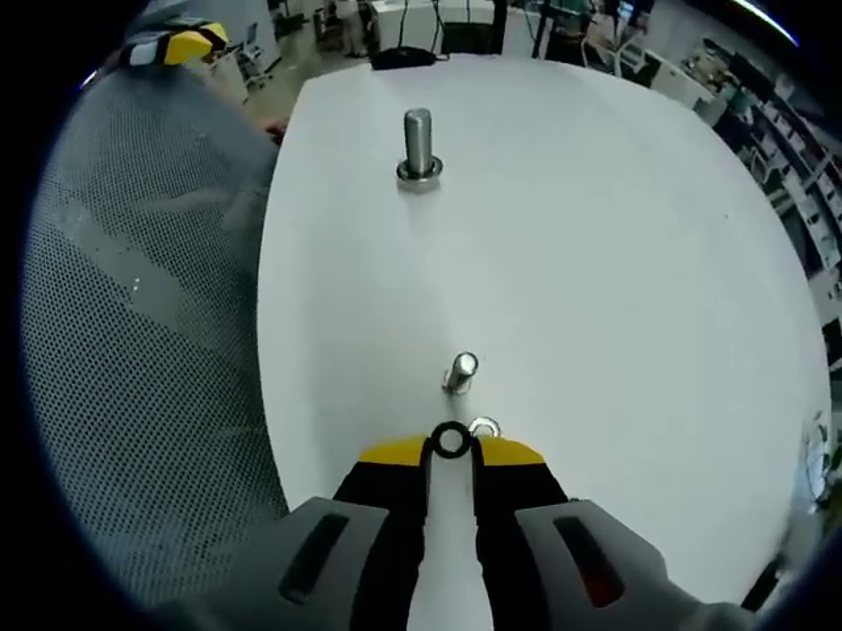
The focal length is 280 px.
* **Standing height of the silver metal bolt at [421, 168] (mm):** 71
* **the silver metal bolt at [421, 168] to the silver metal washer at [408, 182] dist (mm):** 15
